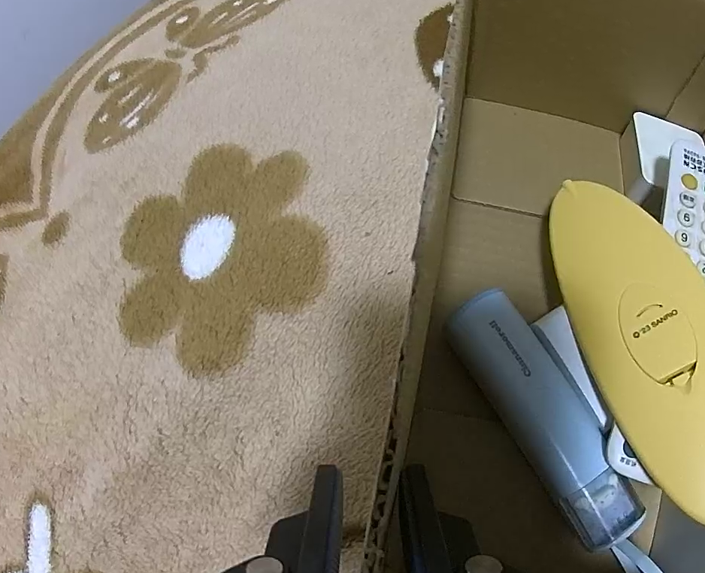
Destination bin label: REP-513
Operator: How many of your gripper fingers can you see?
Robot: Two gripper fingers.
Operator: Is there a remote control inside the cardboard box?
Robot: Yes, there is a white remote control in the box.
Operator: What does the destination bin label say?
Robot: The destination bin label says REP-513.
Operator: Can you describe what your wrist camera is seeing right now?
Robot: A fuzzy tan blanket with brown flower and butterfly-like patterns fills the left side, and an open cardboard box is on the right. Inside the box are a yellow pointed-oval object, a light blue cylindrical item with a clear end, a white remote control and some other white items. My two dark gripper fingers are at the bottom, on either side of the box's edge.
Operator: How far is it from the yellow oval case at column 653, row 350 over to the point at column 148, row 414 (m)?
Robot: 0.204 metres
